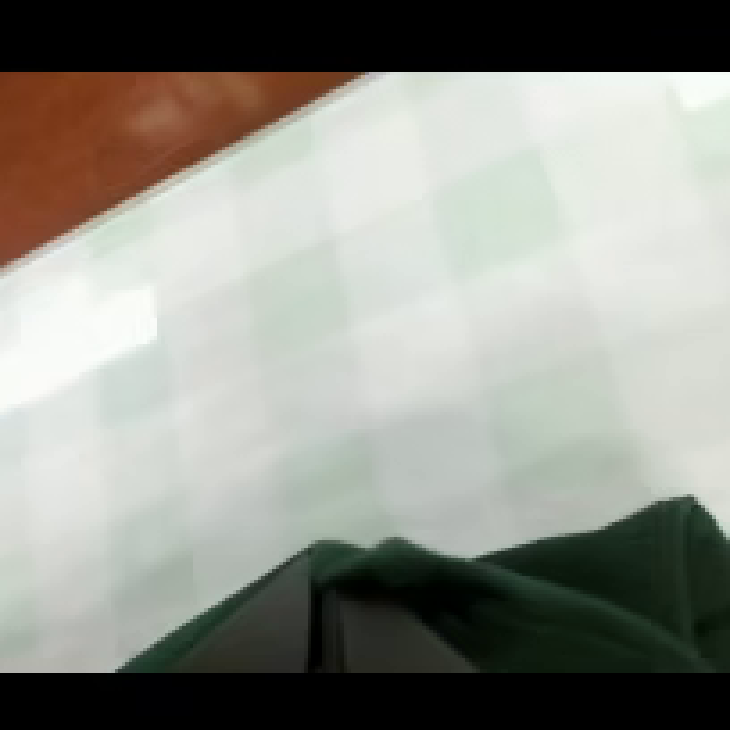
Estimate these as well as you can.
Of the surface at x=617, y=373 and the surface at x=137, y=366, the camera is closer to the surface at x=617, y=373.
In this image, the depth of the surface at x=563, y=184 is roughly 28.3 cm.
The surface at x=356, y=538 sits 27.7 cm from the camera.
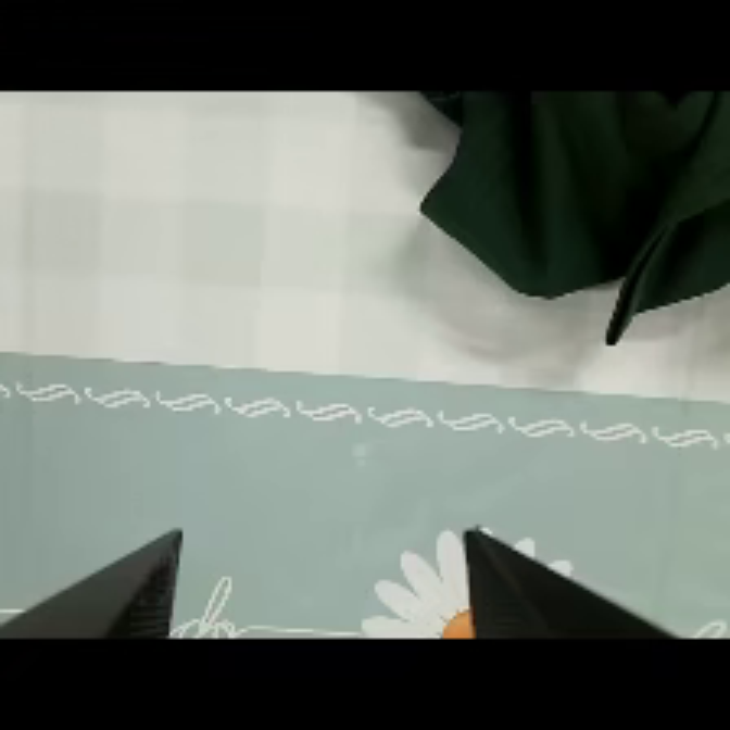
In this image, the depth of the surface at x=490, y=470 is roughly 39.0 cm.
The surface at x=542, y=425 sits 38.7 cm from the camera.
